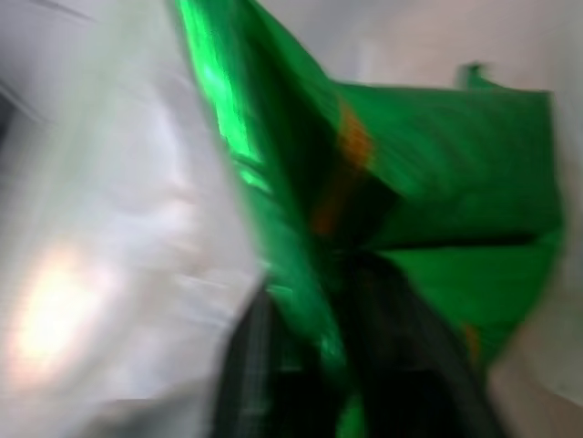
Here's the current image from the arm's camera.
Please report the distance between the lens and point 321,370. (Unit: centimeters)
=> 6.2 cm or so.
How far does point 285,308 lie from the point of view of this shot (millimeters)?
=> Roughly 64 mm from the viewpoint.
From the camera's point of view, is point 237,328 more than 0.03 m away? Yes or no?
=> yes
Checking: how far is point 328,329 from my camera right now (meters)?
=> Approximately 0.062 m.
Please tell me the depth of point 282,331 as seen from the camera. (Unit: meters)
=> 0.062 m, roughly.
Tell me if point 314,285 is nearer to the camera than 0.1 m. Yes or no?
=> yes
